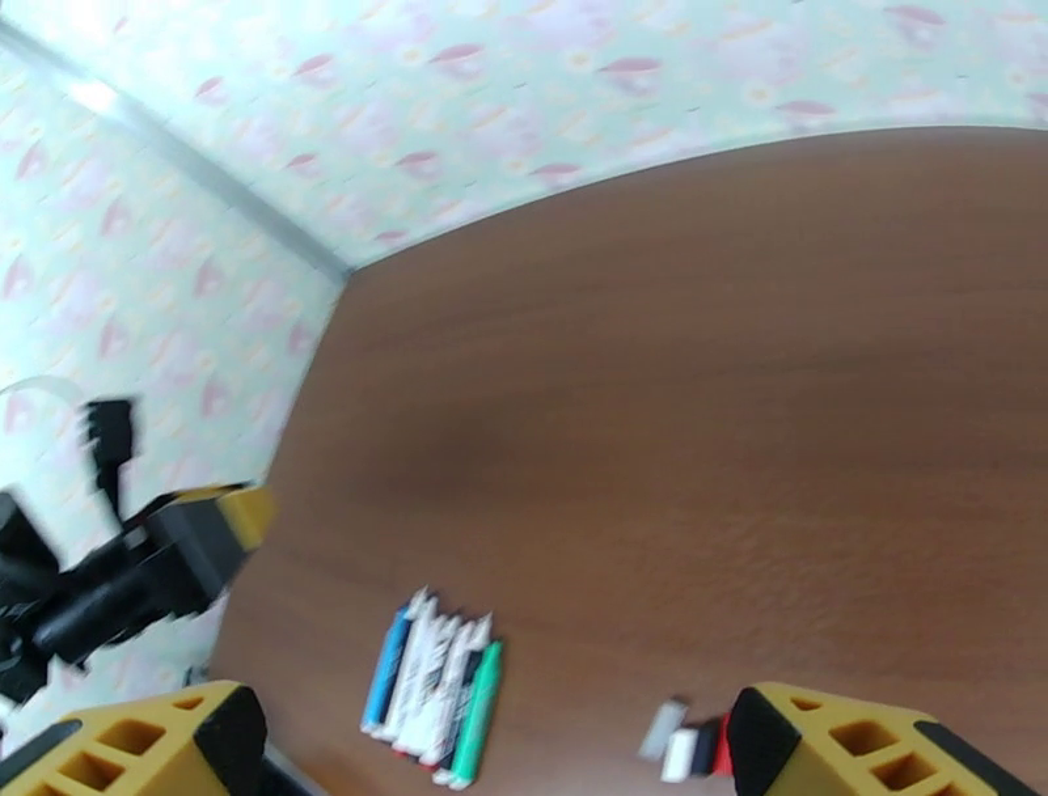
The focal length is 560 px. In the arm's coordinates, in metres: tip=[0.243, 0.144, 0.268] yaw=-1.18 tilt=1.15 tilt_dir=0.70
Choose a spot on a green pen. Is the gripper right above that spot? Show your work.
Green pen: at (489, 673)
Spot straight below the gripper: (765, 716)
Error right in the picture ≈ -0.198 m
Error up in the picture ≈ 0.058 m
Picture right, in the arm's axes = (cos(yaw), sin(yaw)) = (cos(-1.18), sin(-1.18)) = (0.381, -0.925)
Picture up, in the arm's axes = (-sin(yaw), cos(yaw)) = (0.925, 0.381)
Move = error right * picture right + error up * picture up = -0.198 * (0.381, -0.925) + 0.058 * (0.925, 0.381) = (-0.022, 0.205) m
New position = tip + move = (0.243, 0.144) + (-0.022, 0.205) = (0.221, 0.349) m
Distance to move = sqrt((-0.022)^2 + 0.205^2) = 0.206 m
Lined up (within 0.02 m)? 0.206 >= 0.02, so no
